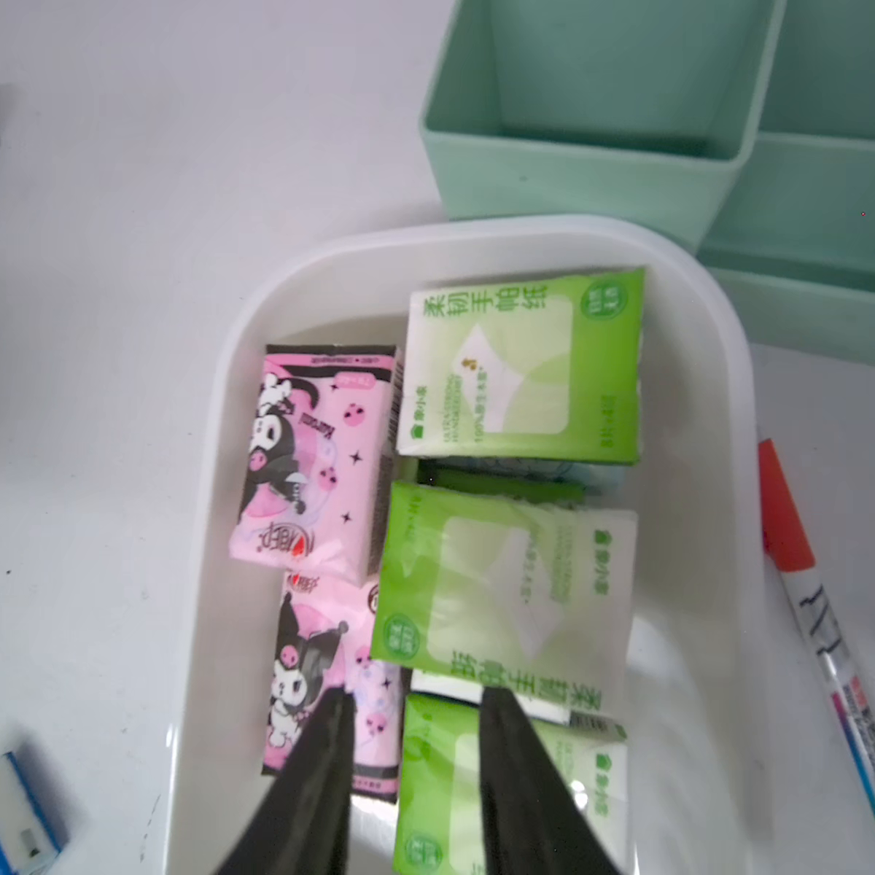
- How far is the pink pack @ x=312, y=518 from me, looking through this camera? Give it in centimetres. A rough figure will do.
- 16 centimetres
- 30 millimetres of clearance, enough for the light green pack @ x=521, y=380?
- no
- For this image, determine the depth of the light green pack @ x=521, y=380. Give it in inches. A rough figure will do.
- 6 inches
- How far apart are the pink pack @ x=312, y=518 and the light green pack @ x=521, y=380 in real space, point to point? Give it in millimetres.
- 75 millimetres
